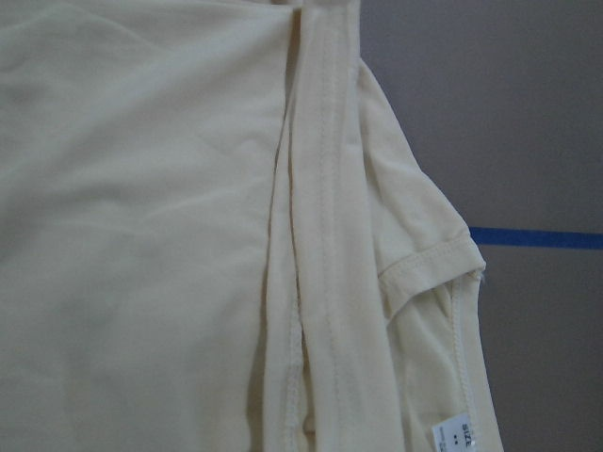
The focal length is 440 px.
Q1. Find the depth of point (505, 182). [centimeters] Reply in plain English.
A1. Roughly 25.9 cm.

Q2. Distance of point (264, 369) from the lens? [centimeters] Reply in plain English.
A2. The camera is 18.3 cm from point (264, 369).

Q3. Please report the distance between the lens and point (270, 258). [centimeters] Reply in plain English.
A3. I'd say 19.3 cm.

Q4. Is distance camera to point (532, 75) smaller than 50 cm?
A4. yes

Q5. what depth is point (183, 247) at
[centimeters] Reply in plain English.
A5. Around 18.4 cm.

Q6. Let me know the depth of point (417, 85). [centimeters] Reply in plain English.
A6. 25.8 cm or so.

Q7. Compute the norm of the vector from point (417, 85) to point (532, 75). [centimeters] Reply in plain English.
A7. Looks like 9.1 cm.

